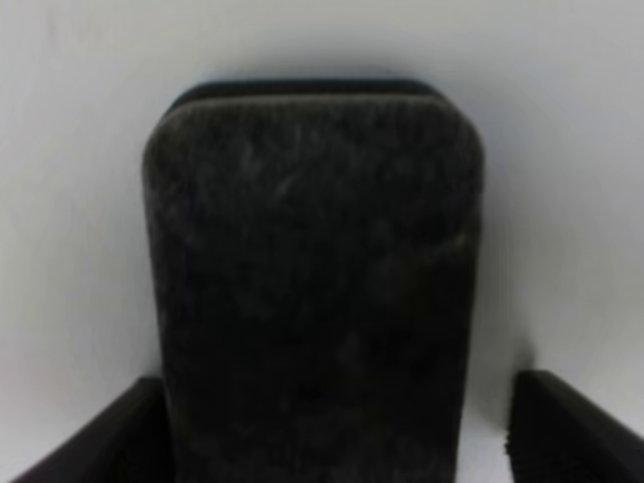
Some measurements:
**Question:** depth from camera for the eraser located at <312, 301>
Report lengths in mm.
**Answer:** 91 millimeters.

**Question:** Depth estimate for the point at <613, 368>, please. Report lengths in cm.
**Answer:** 13 centimeters.

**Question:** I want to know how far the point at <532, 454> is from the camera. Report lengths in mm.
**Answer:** 111 millimeters.

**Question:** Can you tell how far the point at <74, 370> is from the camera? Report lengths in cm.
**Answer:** 12 centimeters.

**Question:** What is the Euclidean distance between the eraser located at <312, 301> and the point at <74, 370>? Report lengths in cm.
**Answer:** 6 centimeters.

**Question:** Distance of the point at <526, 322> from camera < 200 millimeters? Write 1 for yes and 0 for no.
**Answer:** 1

